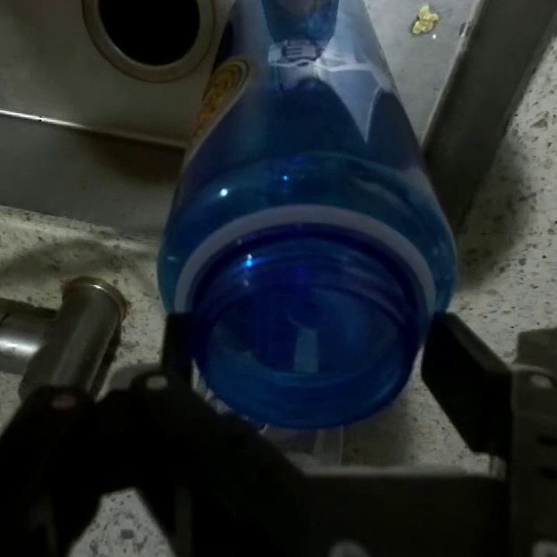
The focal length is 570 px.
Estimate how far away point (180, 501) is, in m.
0.10
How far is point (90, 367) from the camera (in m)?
0.44
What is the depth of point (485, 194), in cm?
35.5
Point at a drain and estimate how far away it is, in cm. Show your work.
Position in the image: (152, 33)
Edges: (93, 40), (211, 40)
Span in pixels = 211 - 93 = 118 px
Physical span ~ 10.6 cm
Depth = focal length * physical span / span in pixels = 570 * 10.6 / 118 = 51.2 cm
